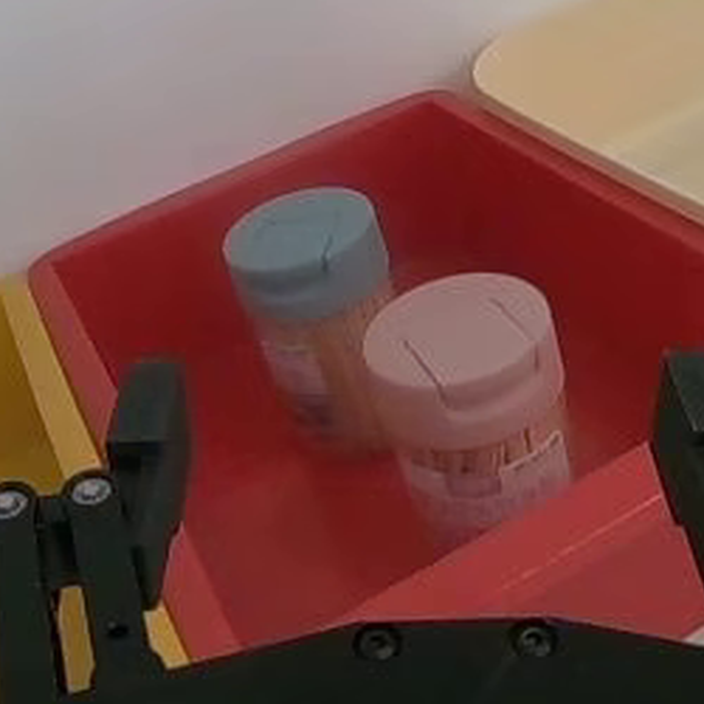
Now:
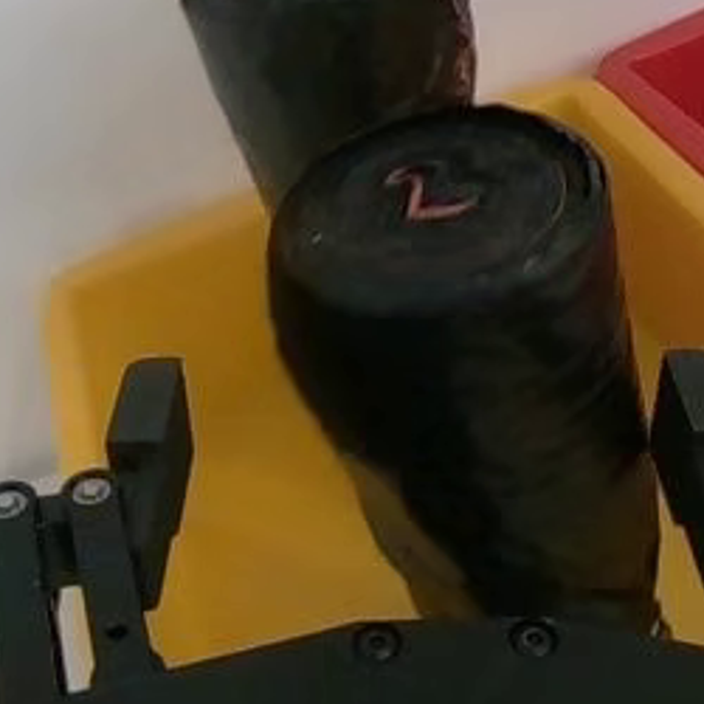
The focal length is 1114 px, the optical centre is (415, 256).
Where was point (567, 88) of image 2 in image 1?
[9, 285]
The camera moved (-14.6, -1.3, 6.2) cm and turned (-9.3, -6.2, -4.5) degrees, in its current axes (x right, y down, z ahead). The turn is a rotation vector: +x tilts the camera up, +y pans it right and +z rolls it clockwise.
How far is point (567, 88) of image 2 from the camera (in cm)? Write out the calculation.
In image 1: (9, 285)
Lens distortion: small
Corrected for the turn = (9, 285) rotated by (9.3, 6.2, 4.5) degrees = (143, 78)
Shift in x = 143 − 567 = -424 px
Pixels from centre = 143 − 415 = -272 px
Depth = (focal length × move right − pixels from centre × move ahead) / shift = (1114 × (-14.6) − (-272) × 6.2) / (-424) = (-16264.4 − (-1686.4)) / (-424) = -14578 / (-424) = 34.4 cm
